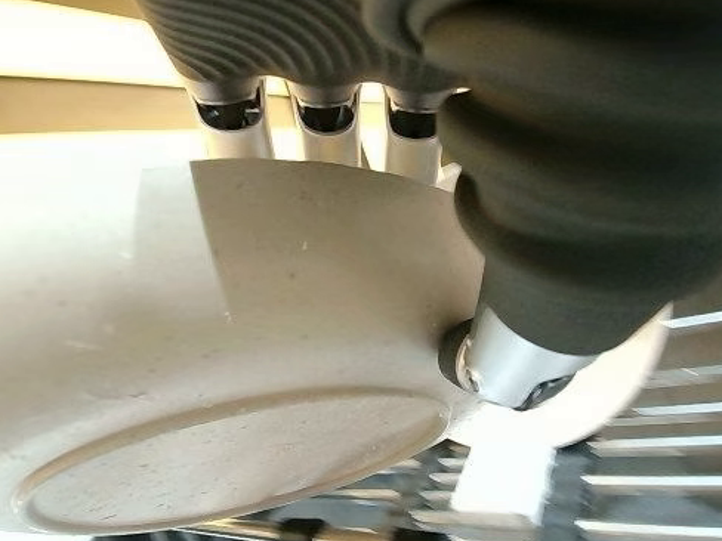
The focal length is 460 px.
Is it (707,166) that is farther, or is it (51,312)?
(51,312)

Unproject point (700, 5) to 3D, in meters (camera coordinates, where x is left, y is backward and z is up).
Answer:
(-0.030, -0.042, 0.023)

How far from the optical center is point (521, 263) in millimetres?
66

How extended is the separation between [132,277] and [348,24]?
0.056m

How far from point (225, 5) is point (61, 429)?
0.080 meters

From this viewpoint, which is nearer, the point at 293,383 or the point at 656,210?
the point at 656,210

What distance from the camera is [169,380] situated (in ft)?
0.283

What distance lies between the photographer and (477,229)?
69 mm

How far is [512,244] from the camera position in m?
0.065

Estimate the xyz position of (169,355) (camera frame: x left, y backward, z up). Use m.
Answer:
(0.035, -0.085, -0.016)

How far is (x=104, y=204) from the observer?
0.271ft

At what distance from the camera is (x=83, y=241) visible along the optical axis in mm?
81

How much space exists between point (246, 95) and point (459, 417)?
11.0cm

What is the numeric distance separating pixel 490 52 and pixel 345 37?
37 mm

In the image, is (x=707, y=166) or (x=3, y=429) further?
(x=3, y=429)

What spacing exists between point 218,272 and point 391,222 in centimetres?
3.9

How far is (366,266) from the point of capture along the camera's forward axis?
0.320ft

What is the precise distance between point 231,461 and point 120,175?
9.5 cm

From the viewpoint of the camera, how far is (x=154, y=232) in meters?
0.084

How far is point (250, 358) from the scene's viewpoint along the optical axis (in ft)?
0.293

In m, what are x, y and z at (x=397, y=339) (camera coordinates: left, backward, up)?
(-0.008, -0.103, -0.016)
